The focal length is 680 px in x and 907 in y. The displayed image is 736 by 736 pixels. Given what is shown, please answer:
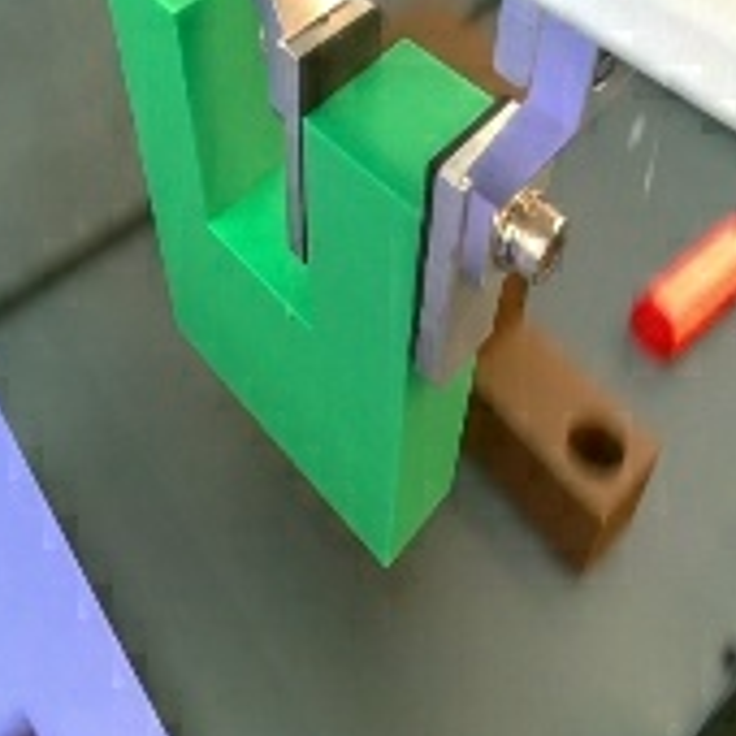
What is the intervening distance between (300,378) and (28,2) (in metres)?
0.207

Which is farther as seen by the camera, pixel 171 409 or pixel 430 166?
pixel 171 409

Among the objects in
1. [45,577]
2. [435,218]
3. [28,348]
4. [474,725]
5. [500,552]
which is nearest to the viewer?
[435,218]

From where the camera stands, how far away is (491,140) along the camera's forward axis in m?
0.123

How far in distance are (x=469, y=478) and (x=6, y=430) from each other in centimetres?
15.7

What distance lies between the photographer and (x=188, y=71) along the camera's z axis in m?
0.168

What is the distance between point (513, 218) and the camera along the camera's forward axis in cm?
12.0

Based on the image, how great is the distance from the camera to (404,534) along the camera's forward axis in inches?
7.86

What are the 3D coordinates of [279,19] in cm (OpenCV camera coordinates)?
(-1.7, -5.1, 13.4)

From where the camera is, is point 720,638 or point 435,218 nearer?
point 435,218

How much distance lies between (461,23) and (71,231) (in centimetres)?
18.9

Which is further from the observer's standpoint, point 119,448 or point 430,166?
point 119,448

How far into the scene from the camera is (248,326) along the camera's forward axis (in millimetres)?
201

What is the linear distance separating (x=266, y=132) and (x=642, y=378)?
17.3cm

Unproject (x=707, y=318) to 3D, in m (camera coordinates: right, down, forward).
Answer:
(0.139, -0.015, 0.283)

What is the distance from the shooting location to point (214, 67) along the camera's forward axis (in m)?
0.174

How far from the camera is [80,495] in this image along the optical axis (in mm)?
247

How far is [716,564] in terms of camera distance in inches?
9.31

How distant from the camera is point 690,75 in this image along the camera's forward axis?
7.0 centimetres

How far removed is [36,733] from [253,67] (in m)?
0.139

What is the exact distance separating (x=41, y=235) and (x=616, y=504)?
0.252 meters

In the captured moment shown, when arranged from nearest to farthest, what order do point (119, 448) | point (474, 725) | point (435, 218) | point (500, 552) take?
point (435, 218)
point (474, 725)
point (500, 552)
point (119, 448)

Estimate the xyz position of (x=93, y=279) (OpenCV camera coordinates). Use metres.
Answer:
(-0.126, -0.030, 0.307)
